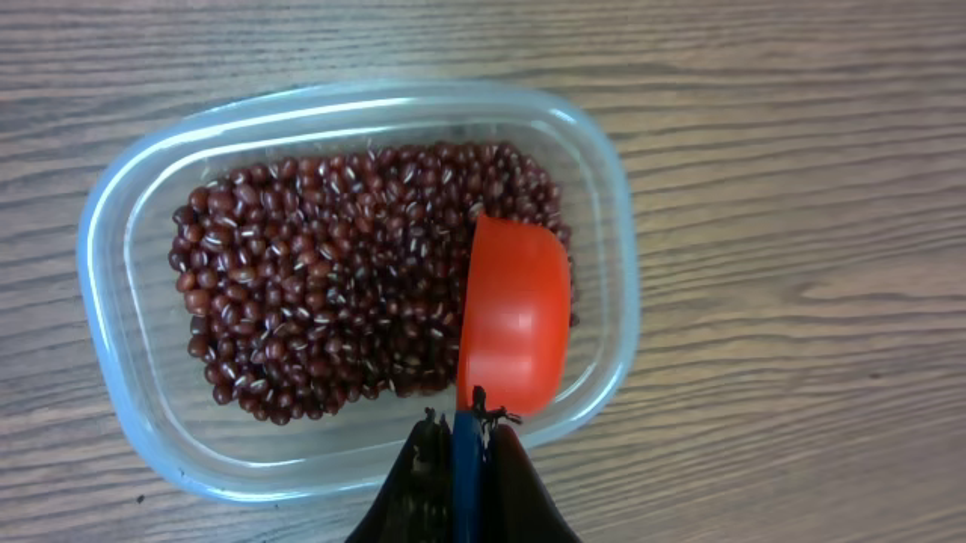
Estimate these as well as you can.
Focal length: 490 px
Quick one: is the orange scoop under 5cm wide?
yes
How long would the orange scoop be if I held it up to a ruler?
5.3cm
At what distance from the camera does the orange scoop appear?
13.4cm
